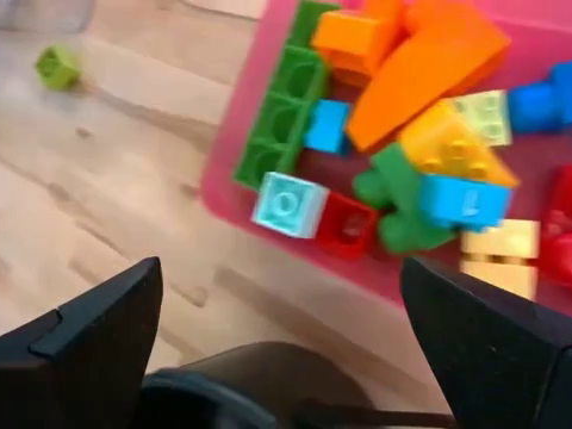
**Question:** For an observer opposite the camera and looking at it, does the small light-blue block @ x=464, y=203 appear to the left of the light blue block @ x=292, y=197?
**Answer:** Yes

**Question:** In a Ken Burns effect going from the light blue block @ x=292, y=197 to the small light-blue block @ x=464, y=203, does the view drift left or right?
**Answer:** Right

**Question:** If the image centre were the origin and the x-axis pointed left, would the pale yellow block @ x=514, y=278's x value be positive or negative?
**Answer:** Negative

